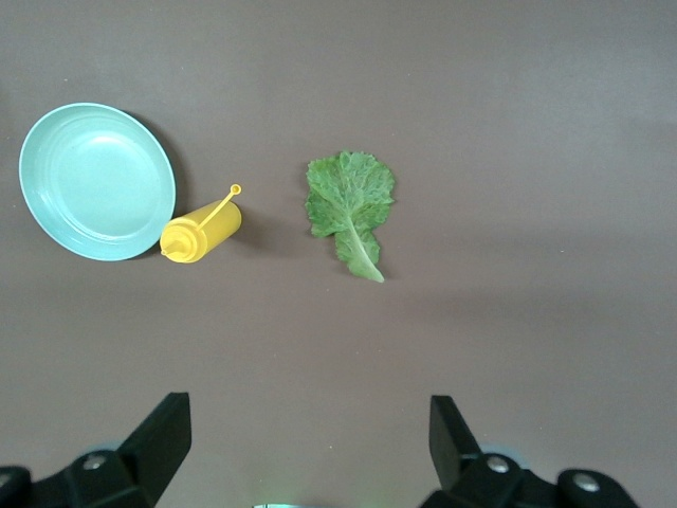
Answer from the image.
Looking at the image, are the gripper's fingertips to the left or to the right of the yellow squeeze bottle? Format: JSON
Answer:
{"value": "right"}
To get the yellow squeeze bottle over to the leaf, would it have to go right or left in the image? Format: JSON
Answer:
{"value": "right"}
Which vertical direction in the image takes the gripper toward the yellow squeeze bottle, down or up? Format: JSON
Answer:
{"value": "up"}
